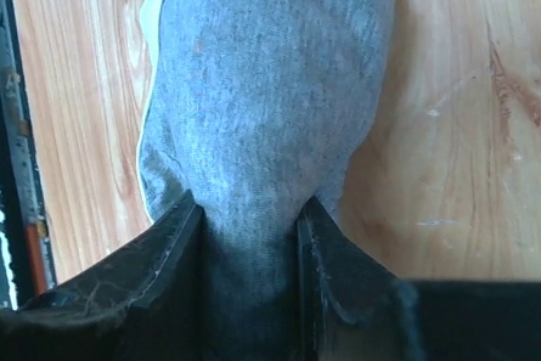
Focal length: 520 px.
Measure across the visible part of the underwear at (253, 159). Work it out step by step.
Physical size ≈ 6.1 cm
Endpoints: (139, 147), (346, 170)
Size in pixels = sqrt((346 - 139)^2 + (170 - 147)^2) = 208 px
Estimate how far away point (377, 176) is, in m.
0.15
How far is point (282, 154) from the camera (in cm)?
11.9
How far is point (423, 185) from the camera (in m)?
0.14
